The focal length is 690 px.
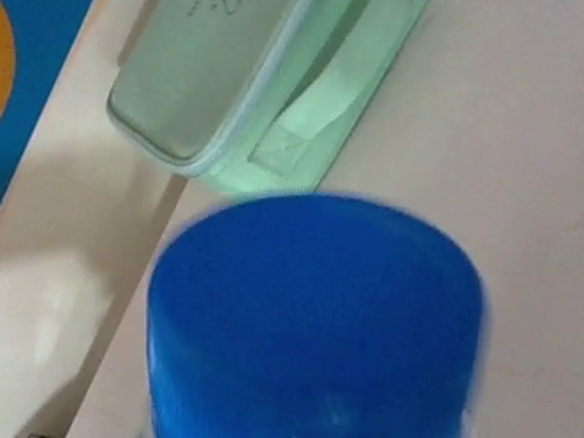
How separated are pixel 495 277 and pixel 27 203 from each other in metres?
0.430

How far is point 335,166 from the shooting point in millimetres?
487

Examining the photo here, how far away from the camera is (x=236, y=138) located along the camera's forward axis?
1.441ft

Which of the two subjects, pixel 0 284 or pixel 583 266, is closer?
pixel 583 266

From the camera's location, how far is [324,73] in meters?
0.438

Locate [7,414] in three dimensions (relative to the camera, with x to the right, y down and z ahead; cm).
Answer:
(-28.2, 19.3, 65.1)

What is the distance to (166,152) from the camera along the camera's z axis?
48.3 cm

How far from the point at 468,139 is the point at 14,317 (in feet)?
1.472

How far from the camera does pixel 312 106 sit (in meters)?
0.448

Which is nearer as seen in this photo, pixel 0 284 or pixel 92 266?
pixel 0 284

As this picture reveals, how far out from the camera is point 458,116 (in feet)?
1.383

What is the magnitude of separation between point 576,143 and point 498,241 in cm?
6.0

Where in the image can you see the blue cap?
(315,365)

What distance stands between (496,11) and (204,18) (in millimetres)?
206

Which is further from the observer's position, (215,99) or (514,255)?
(215,99)

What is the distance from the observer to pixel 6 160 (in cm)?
59.5

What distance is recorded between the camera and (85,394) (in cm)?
69.5

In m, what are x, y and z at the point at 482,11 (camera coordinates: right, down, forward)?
(0.115, -0.125, 0.441)
